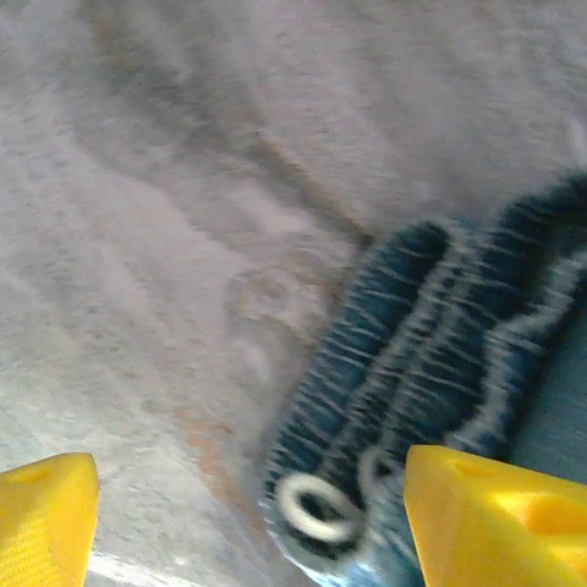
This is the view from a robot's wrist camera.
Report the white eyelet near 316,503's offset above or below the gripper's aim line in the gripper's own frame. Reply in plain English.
In the gripper's frame, the vertical correction needed to align with the white eyelet near 316,503 is 0.075 m down.

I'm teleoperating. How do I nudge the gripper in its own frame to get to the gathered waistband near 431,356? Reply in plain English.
Move the gripper 0.071 m to the right, 0.029 m down and 0.087 m forward.

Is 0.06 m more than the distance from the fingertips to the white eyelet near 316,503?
no

